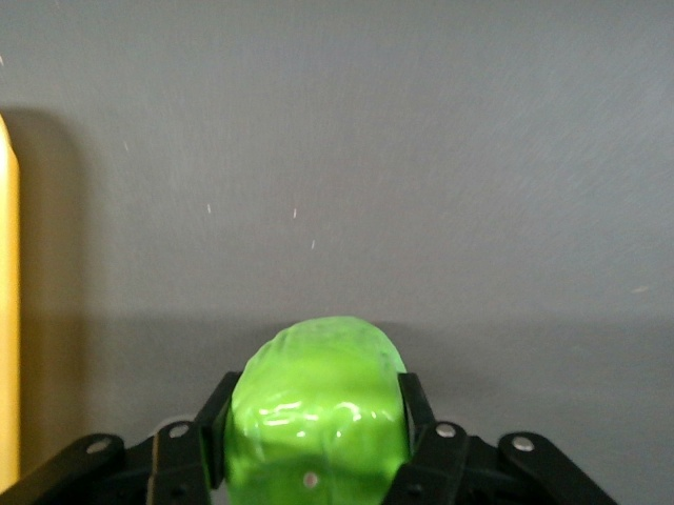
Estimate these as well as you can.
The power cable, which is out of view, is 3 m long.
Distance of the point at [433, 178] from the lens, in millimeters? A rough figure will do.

197mm.

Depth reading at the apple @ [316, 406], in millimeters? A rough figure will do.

120mm.

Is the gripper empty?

No, it's holding something.

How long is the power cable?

3 m

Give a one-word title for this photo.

Grasp

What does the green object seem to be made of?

Shiny plastic

